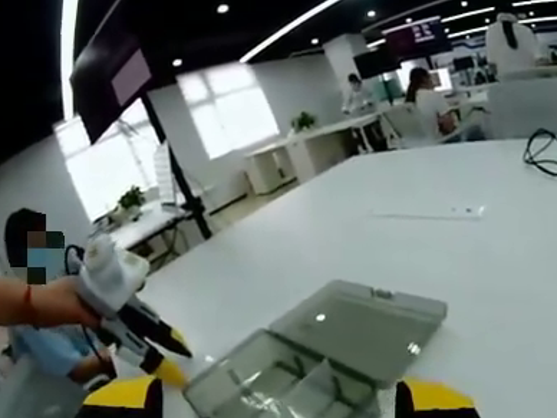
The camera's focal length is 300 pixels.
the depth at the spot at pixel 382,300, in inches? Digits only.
12.4
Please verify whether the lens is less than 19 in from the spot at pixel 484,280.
Yes
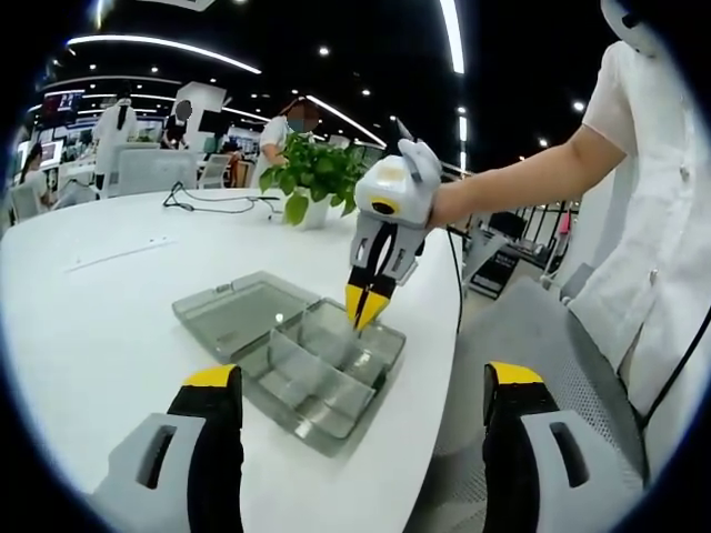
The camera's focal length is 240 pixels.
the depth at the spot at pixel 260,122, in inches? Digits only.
174.0
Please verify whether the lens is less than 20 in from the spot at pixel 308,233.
No
